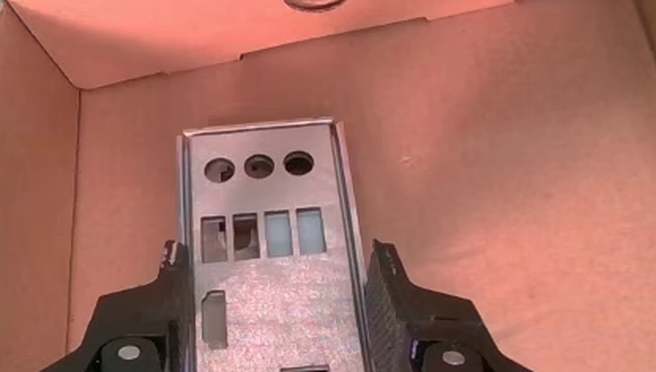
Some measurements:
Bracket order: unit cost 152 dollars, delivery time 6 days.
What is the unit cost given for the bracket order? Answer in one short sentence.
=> The unit cost is 152 dollars.
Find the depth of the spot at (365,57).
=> Approximately 247 millimetres.
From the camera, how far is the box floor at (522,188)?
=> Approximately 216 millimetres.
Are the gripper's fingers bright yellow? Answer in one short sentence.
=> No, the gripper's fingers are black.
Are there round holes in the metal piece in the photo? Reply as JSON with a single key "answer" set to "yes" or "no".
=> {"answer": "yes"}
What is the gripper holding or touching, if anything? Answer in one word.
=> Plate
